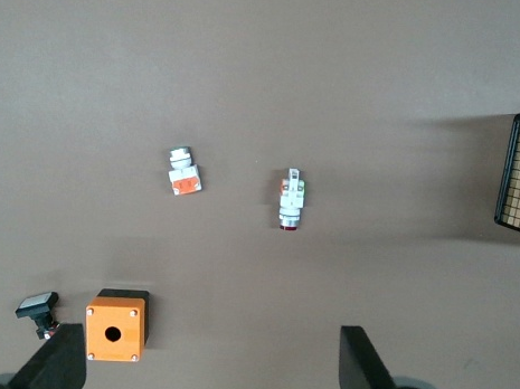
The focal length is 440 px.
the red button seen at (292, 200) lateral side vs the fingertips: Right.
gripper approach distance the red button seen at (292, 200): 41.7 cm.
